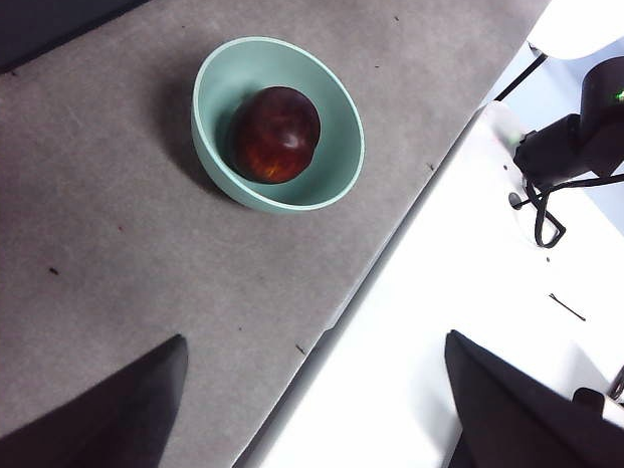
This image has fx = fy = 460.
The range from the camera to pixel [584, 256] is 19.8 inches.
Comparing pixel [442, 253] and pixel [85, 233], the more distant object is pixel [442, 253].
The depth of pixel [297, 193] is 12.9 inches.
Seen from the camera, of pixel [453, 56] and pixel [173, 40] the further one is pixel [453, 56].
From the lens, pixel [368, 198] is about 15.0 inches away.
